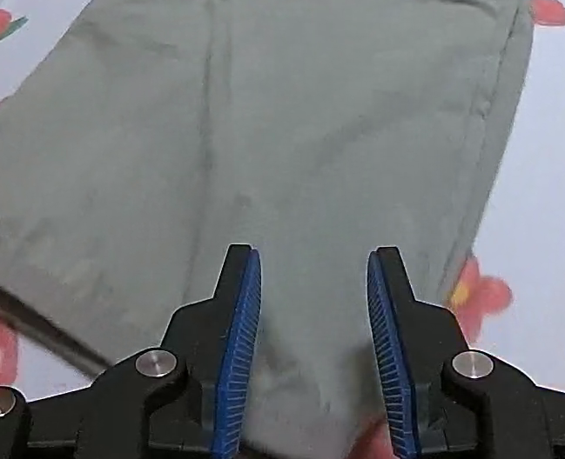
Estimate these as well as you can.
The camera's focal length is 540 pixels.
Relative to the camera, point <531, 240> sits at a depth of 0.171 m.
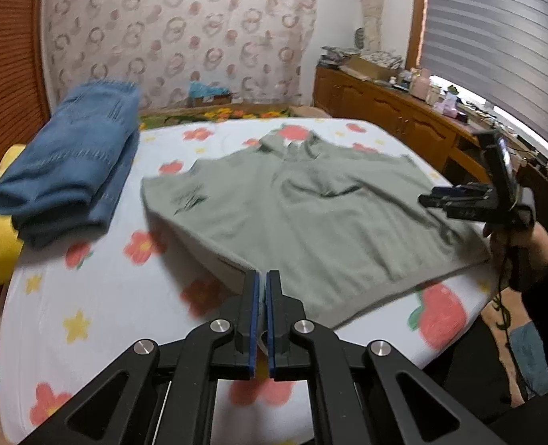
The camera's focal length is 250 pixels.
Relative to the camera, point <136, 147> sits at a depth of 0.335 m.
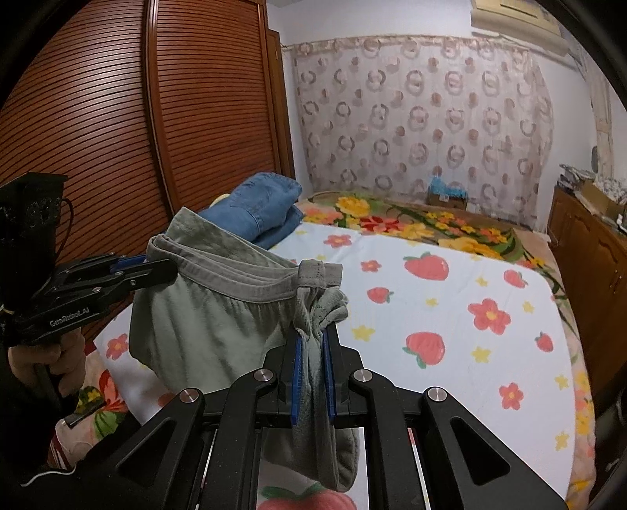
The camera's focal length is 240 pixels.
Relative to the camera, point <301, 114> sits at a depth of 1.937 m.
